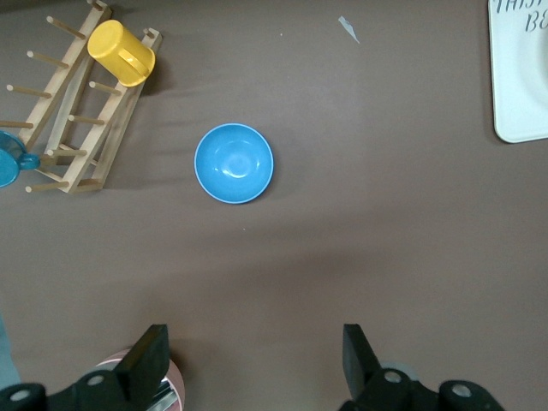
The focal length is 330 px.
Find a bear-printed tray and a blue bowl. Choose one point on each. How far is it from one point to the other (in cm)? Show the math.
Bear-printed tray: at (521, 77), depth ≈ 56.2 cm
Blue bowl: at (234, 163), depth ≈ 59.8 cm
Offset in the image plane ≈ 51.5 cm
Depth offset = 59.8 − 56.2 = 3.6 cm
Total distance = √(offset in the image plane² + depth offset²) = √(51.5² + 3.6²) = 51.6 cm
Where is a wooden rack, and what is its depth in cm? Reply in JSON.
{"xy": [74, 107], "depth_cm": 59.7}
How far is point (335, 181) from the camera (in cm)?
60.7
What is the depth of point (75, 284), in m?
0.664
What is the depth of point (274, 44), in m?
0.575
